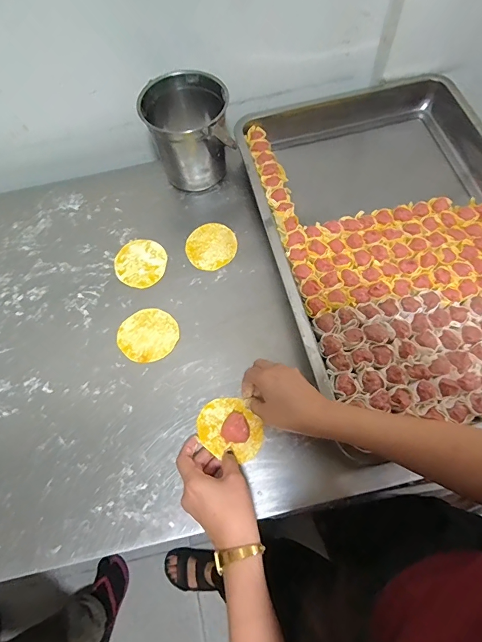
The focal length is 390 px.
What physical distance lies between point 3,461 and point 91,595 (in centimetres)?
77.2

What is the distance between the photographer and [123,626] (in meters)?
1.045

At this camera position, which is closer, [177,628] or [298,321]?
[298,321]

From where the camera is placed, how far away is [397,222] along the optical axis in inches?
22.98

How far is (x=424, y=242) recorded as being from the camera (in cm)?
56.7

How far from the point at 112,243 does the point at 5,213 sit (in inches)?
8.24

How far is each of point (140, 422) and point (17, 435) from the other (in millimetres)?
162

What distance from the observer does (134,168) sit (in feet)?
2.348

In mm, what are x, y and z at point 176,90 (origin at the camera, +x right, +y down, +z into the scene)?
(-98, -354, 596)

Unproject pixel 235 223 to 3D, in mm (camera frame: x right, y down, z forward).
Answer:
(-9, -159, 635)

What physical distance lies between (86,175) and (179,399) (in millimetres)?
477

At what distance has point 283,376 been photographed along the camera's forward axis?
17.64 inches

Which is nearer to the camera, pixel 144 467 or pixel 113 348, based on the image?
pixel 144 467

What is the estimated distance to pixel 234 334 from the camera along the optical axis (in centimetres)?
56.0

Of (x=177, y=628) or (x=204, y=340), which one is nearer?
(x=204, y=340)

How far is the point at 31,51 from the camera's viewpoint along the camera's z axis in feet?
1.887

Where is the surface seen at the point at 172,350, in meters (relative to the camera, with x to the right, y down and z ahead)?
(-0.097, 0.042, 0.552)

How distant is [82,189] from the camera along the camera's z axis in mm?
685

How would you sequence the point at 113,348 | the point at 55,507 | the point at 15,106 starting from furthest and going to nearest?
the point at 15,106 → the point at 113,348 → the point at 55,507

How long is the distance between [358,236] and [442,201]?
145mm

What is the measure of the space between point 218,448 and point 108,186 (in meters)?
0.492

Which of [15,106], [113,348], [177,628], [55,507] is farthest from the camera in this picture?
[177,628]

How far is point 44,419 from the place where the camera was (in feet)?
1.699
